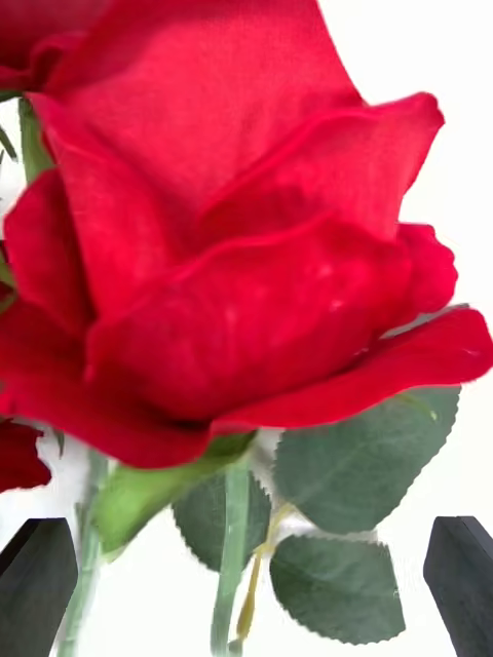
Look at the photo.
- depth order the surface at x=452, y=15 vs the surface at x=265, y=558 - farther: The surface at x=265, y=558.
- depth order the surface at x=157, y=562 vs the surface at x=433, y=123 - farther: The surface at x=157, y=562.
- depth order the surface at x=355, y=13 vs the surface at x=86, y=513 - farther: The surface at x=86, y=513.
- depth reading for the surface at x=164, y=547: 13.9cm.
